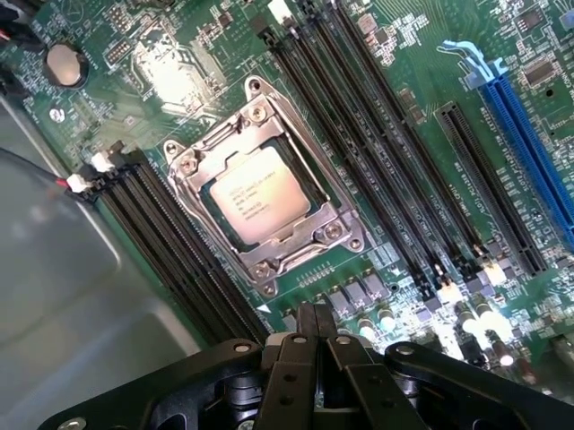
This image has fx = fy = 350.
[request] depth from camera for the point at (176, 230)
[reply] Judging by eye, the point at (176, 230) is 7.9 in from the camera.
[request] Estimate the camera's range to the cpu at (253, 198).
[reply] The camera sees the cpu at (253, 198) at a depth of 7.1 in.
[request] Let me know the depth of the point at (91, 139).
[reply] The camera depth at the point at (91, 139) is 7.8 in.
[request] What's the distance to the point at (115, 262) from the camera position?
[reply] The distance from the camera to the point at (115, 262) is 8.0 in.
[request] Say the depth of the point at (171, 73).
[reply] Along the camera's viewing axis, the point at (171, 73) is 7.1 in out.
